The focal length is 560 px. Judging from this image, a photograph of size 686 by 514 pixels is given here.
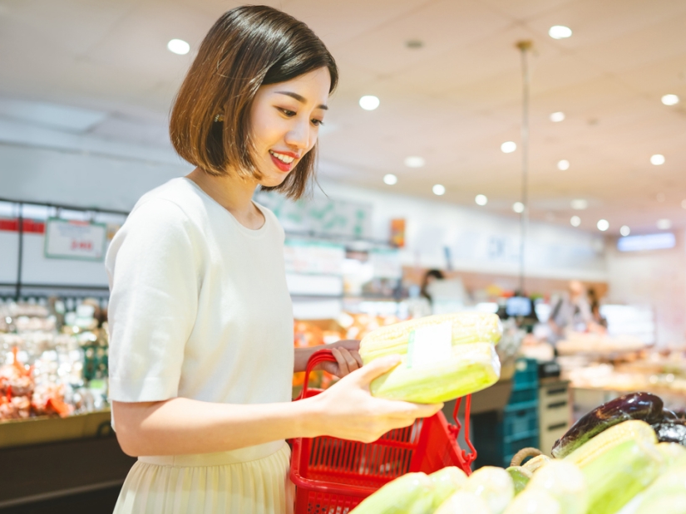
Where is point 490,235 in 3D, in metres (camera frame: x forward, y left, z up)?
(10.59, -2.85, 0.42)

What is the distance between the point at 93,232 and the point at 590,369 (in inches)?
210

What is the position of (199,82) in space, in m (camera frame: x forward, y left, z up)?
(1.17, 0.29, 0.36)

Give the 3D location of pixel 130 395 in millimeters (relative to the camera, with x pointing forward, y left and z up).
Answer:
(946, 347, -228)

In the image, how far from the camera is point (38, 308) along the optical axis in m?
4.32

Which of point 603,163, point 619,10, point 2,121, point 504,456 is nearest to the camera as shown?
point 619,10

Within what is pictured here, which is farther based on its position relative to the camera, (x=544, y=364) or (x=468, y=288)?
(x=468, y=288)

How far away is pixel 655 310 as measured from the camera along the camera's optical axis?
44.2 feet

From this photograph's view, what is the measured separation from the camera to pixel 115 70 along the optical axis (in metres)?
4.44

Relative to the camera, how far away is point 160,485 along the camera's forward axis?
3.69ft

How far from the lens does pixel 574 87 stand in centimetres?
450

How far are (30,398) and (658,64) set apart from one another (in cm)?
456

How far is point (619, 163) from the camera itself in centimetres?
688

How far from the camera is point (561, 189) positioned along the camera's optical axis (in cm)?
845

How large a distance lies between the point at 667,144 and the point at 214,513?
651 cm

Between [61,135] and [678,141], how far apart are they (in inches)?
258

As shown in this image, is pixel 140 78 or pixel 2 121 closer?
pixel 140 78

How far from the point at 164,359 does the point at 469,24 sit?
326cm

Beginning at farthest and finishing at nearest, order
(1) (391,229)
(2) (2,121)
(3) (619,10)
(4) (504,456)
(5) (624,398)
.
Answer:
(1) (391,229) > (2) (2,121) > (4) (504,456) > (3) (619,10) > (5) (624,398)

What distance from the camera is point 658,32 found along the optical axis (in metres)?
3.54

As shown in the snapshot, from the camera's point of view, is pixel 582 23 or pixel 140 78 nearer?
pixel 582 23

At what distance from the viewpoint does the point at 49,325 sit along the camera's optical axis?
3901mm

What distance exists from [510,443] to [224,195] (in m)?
3.50
